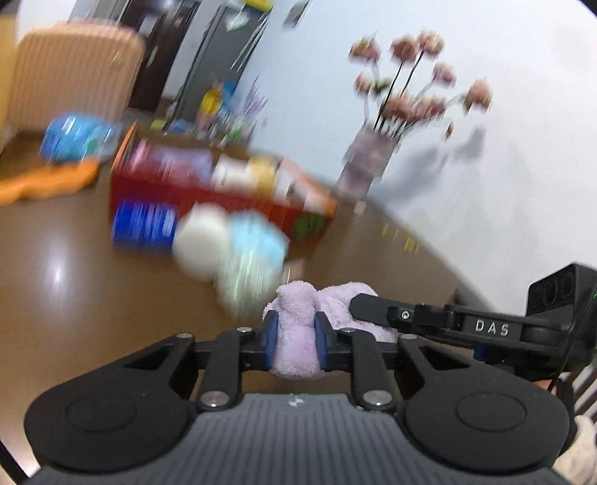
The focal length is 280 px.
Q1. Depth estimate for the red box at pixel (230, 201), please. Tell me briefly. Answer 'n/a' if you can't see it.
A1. Around 0.345 m.

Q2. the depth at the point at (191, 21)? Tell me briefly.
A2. About 3.111 m from the camera.

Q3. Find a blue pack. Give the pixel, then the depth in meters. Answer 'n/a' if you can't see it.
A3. (74, 137), 0.327 m

